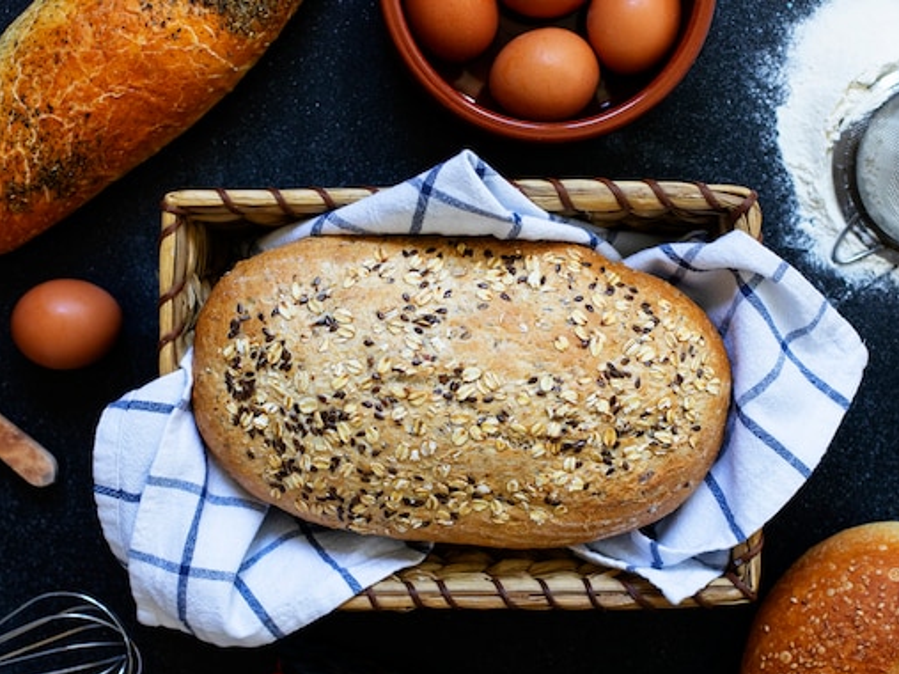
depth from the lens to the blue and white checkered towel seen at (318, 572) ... 907 mm
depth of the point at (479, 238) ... 897 mm
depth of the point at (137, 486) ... 900 mm
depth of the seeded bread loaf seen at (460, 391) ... 870 mm
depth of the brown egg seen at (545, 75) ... 911 mm
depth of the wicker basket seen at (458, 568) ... 923 mm
